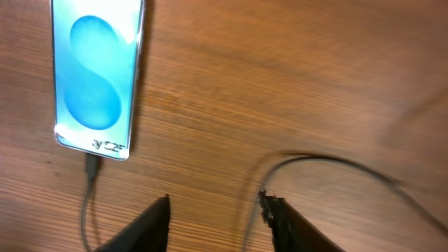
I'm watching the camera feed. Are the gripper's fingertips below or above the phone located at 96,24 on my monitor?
Below
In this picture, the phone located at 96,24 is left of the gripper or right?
Left
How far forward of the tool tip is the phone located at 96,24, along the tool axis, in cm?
About 11.3 cm
